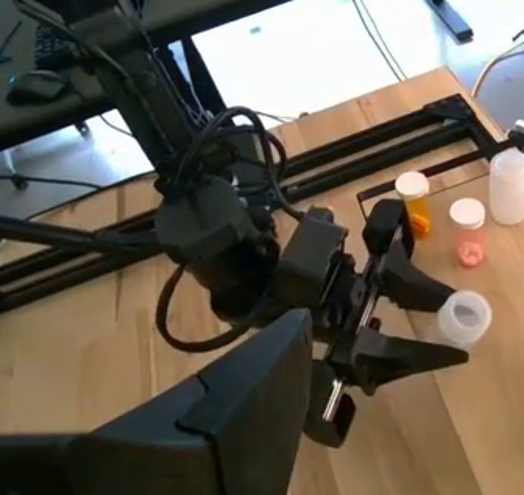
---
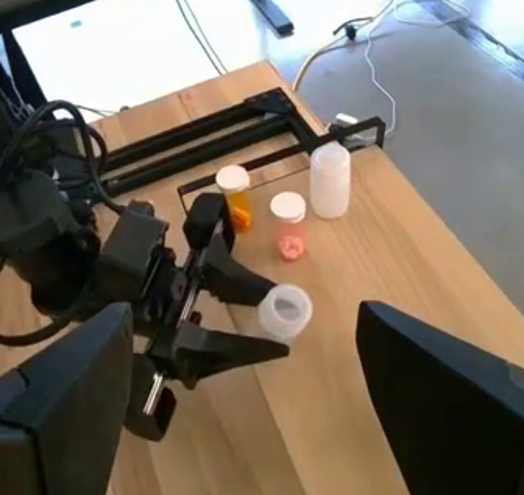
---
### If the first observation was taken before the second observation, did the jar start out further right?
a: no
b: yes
b

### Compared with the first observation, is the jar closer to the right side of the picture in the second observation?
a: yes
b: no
b

